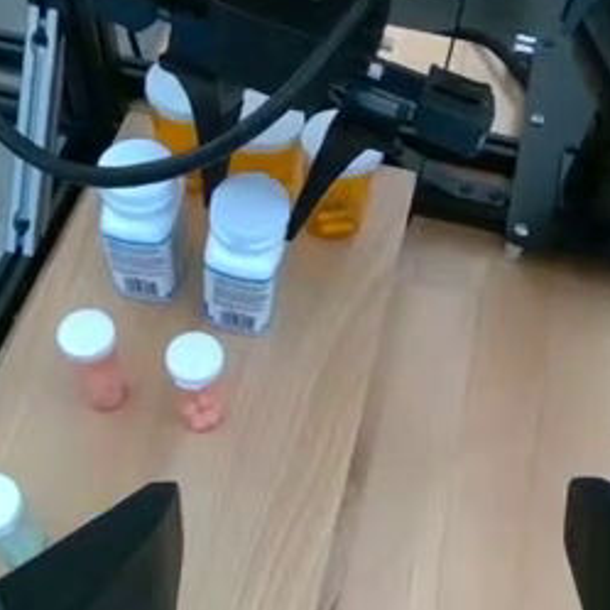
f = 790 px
the white bottle at (251, 204) measured width: 4.0 cm.
the white cap at (197, 358) → the white bottle at (251, 204) length: 8.2 cm.
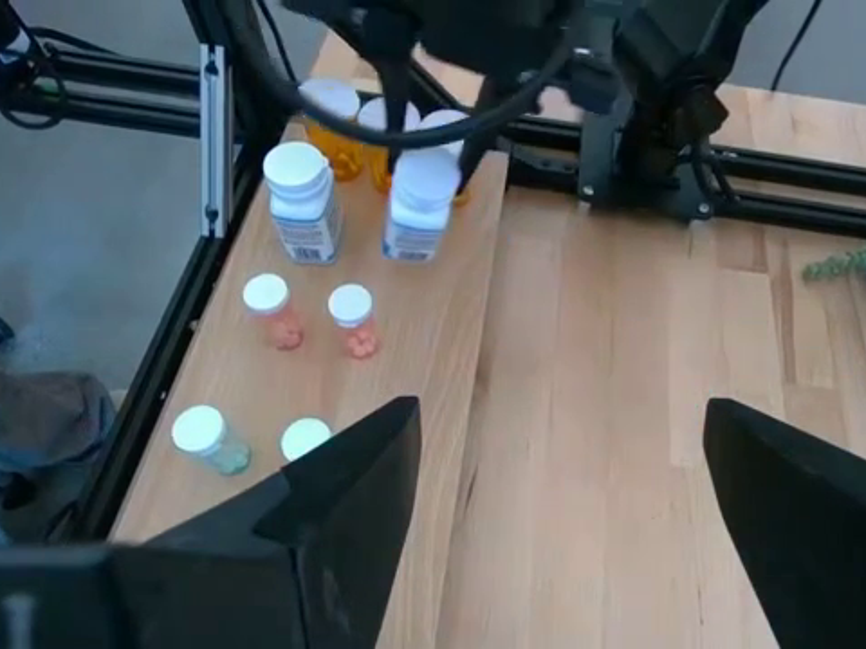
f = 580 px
the white bottle at (296, 170) → the white cap at (352, 305) length: 9.8 cm.
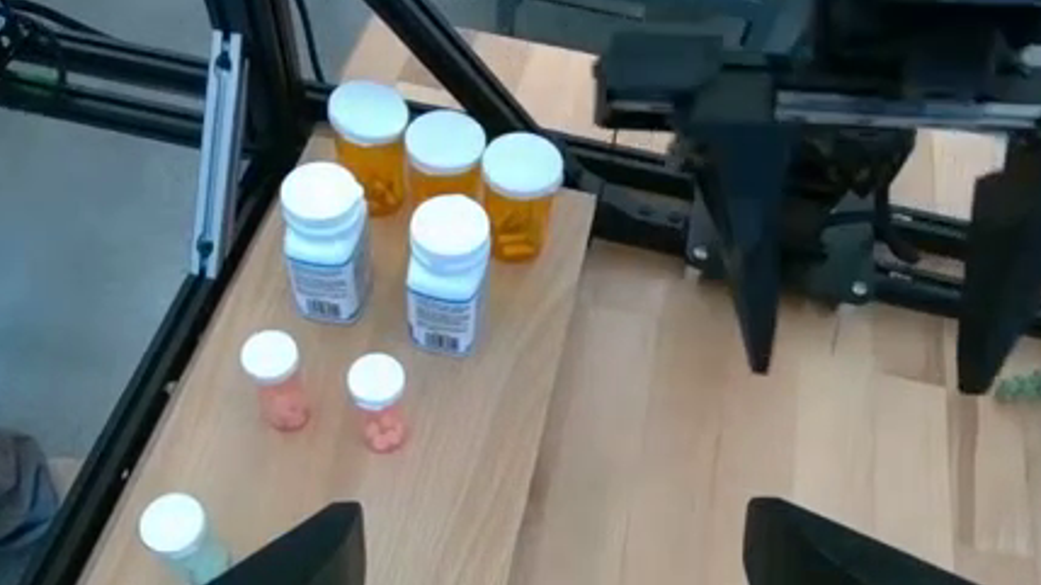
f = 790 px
the bottle at (326, 260) → the white cap at (445, 137) length: 10.4 cm.
